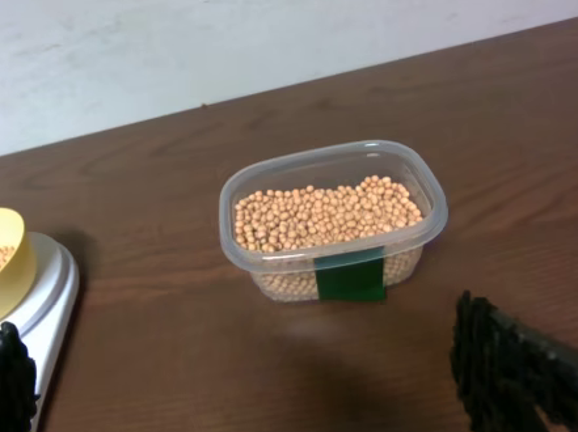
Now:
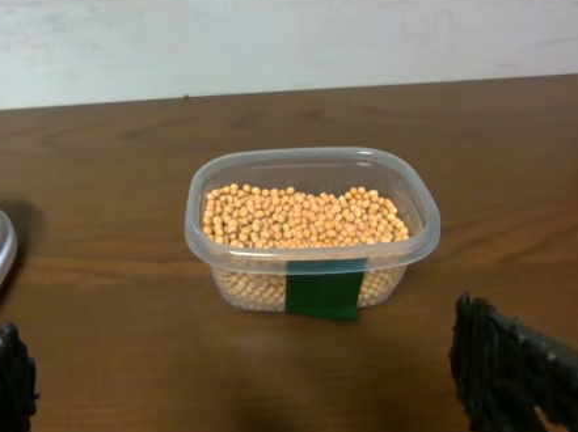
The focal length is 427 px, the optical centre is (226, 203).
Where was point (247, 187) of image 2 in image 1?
[270, 192]
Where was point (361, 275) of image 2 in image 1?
[381, 260]
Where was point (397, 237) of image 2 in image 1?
[411, 220]
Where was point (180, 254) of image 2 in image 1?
[220, 259]
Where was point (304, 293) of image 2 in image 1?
[333, 283]
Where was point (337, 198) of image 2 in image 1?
[354, 189]
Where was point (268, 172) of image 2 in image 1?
[287, 175]
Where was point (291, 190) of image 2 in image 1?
[310, 188]
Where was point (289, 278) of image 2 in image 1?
[317, 272]
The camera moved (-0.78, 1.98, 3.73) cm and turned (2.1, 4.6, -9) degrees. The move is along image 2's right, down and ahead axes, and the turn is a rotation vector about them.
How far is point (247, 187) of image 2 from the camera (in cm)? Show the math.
Match in image 1: (270, 192)
Lens distortion: small
Corrected for the turn = (270, 192) rotated by (-2.1, -4.6, 9) degrees = (236, 212)
Shift in y = 212 - 187 = 25 px
Pixels from centre = 212 - 203 = 9 px
Depth = (focal length * move down - pixels from centre * move ahead) / shift = (427 * 1.98 - 9 * 3.73) / 25 = (845.46 - 33.57) / 25 = 811.89 / 25 = 32.5 cm
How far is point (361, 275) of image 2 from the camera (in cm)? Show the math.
Match in image 1: (381, 260)
Lens distortion: small
Corrected for the turn = (381, 260) rotated by (-2.1, -4.6, 9) degrees = (332, 295)
Shift in x = 332 - 361 = -29 px
Pixels from centre = 332 - 226 = 106 px
Depth = (focal length * move right - pixels from centre * move ahead) / shift = (427 * (-0.78) - 106 * 3.73) / (-29) = (-333.06 - 395.38) / (-29) = -728.44 / (-29) = 25.1 cm
